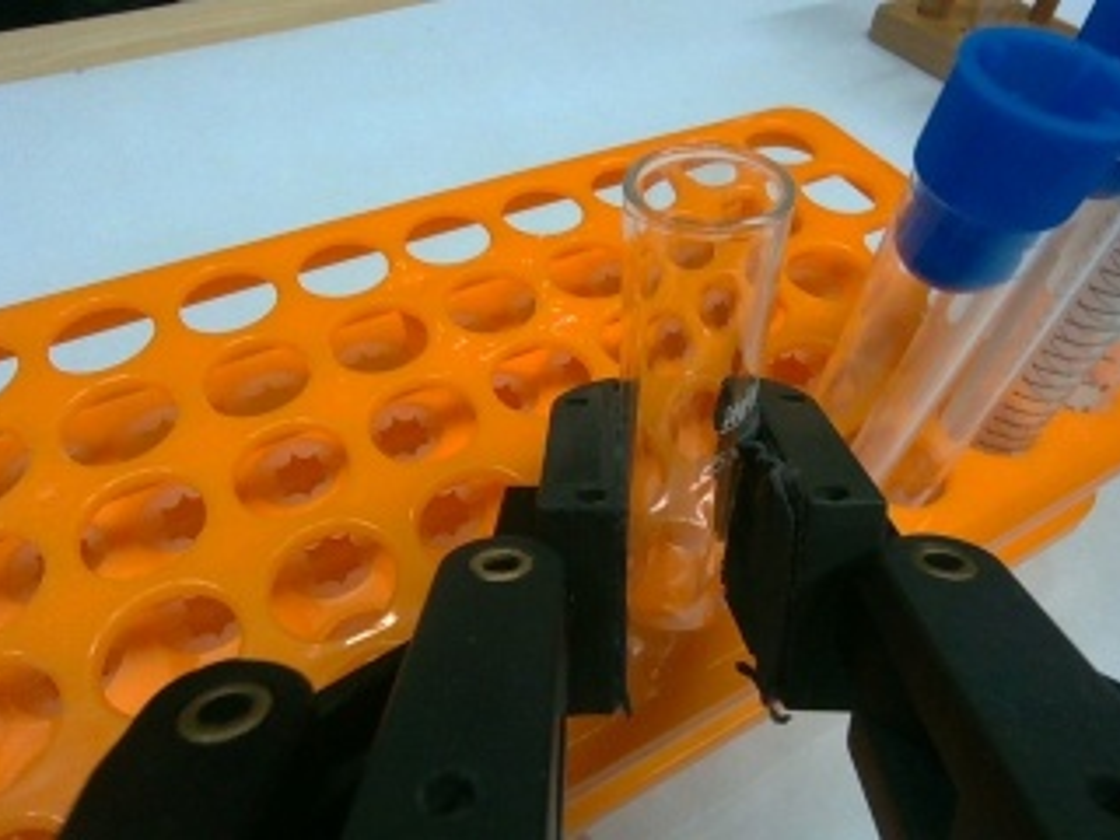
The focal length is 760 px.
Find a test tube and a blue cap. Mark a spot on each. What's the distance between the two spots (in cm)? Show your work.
Test tube: pixel (712, 197), depth ≈ 6.9 cm
Blue cap: pixel (1041, 113), depth ≈ 6.0 cm
Gap across the image ≈ 2.5 cm
Depth gap = 6.9 − 6.0 = 0.9 cm
Straight-line distance = √(gap across the image² + depth gap²) = √(2.5² + 0.9²) = 2.7 cm
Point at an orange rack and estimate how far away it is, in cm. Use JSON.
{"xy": [190, 449], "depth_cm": 12.5}
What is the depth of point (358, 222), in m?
0.162
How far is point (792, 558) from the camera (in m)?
0.075
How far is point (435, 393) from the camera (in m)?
0.136
